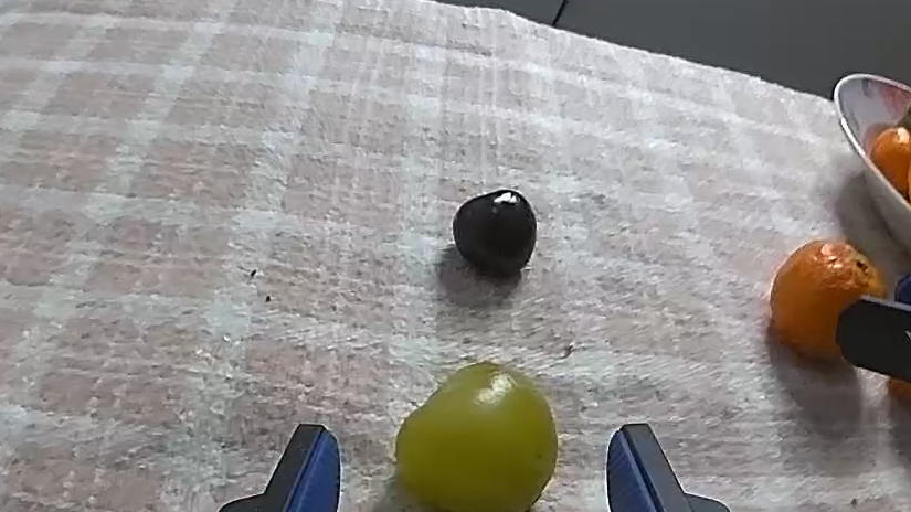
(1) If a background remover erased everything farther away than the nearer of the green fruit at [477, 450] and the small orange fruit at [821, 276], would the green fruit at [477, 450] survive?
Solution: Yes.
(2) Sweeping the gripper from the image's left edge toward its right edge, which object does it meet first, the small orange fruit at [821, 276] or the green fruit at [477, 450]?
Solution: The green fruit.
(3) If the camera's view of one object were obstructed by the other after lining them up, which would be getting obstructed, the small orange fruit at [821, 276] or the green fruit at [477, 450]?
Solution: The small orange fruit.
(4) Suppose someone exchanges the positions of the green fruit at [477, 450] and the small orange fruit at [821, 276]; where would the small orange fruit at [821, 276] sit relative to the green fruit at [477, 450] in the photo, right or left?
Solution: Left.
